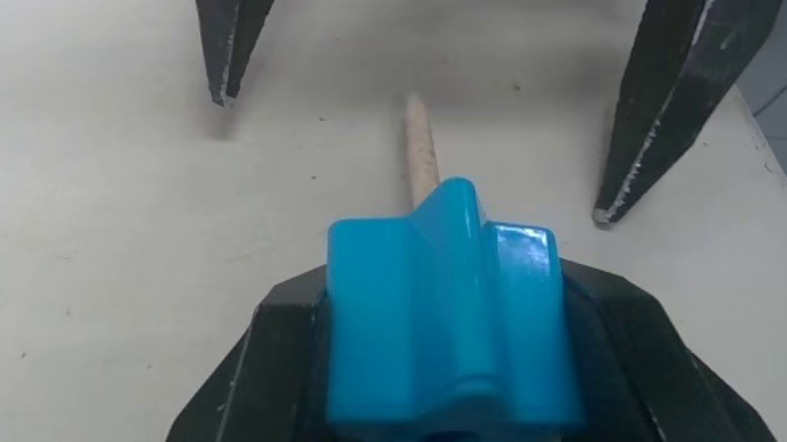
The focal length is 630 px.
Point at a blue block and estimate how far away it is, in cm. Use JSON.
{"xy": [447, 329], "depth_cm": 7.0}
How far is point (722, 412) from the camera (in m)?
0.062
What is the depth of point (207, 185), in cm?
11.8
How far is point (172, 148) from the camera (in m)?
0.123
